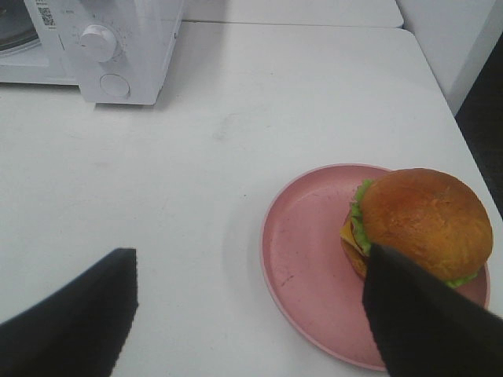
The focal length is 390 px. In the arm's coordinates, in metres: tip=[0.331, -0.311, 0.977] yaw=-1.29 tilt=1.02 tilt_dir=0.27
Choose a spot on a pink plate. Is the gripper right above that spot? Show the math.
Pink plate: at (302, 268)
Going straight down, the gripper lands: below the image
Gap right in the image ~ 0.060 m
Gap up in the image ~ 0.112 m
Image right, in the arm's axes = (cos(yaw), sin(yaw)) = (cos(-1.29), sin(-1.29)) = (0.277, -0.961)
Image up, in the arm's axes = (-sin(yaw), cos(yaw)) = (0.961, 0.277)
Move = gap right * image right + gap up * image up = 0.060 * (0.277, -0.961) + 0.112 * (0.961, 0.277) = (0.124, -0.027) m
Goal = tip + move = (0.331, -0.311) + (0.124, -0.027) = (0.455, -0.338) m
Distance to move = sqrt(0.124**2 + (-0.027)**2) = 0.127 m
Lined up (within 0.02 m)? 0.127 >= 0.02, so no
